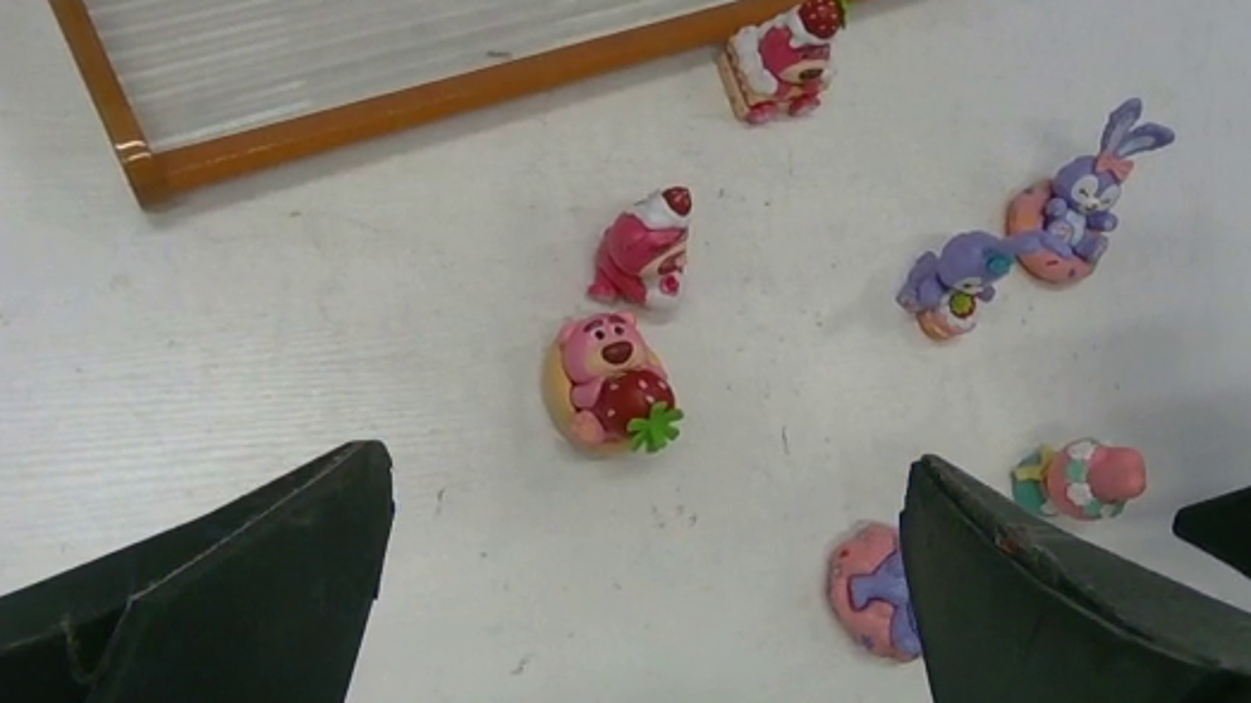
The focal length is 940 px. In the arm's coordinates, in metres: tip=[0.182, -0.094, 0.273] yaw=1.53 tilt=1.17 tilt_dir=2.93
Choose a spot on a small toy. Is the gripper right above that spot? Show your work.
Small toy: at (1070, 206)
Where the gripper would land: (433, 552)
Error right in the image ≈ 0.325 m
Error up in the image ≈ 0.194 m
Image right, in the arm's axes = (cos(yaw), sin(yaw)) = (cos(1.53), sin(1.53)) = (0.041, 0.999)
Image up, in the arm's axes = (-sin(yaw), cos(yaw)) = (-0.999, 0.041)
Move = error right * image right + error up * image up = 0.325 * (0.041, 0.999) + 0.194 * (-0.999, 0.041) = (-0.180, 0.333) m
New position = tip + move = (0.182, -0.094) + (-0.180, 0.333) = (0.002, 0.239) m
Length of the move = sqrt((-0.180)^2 + 0.333^2) = 0.379 m
Lined up (within 0.02 m)? 0.379 >= 0.02, so no
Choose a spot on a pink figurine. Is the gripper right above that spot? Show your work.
Pink figurine: at (644, 249)
Where the gripper would land: (433, 552)
Error right in the image ≈ 0.073 m
Error up in the image ≈ 0.126 m
Image right, in the arm's axes = (cos(yaw), sin(yaw)) = (cos(1.53), sin(1.53)) = (0.041, 0.999)
Image up, in the arm's axes = (-sin(yaw), cos(yaw)) = (-0.999, 0.041)
Move = error right * image right + error up * image up = 0.073 * (0.041, 0.999) + 0.126 * (-0.999, 0.041) = (-0.123, 0.078) m
New position = tip + move = (0.182, -0.094) + (-0.123, 0.078) = (0.059, -0.016) m
Length of the move = sqrt((-0.123)^2 + 0.078^2) = 0.146 m
Lined up (within 0.02 m)? 0.146 >= 0.02, so no
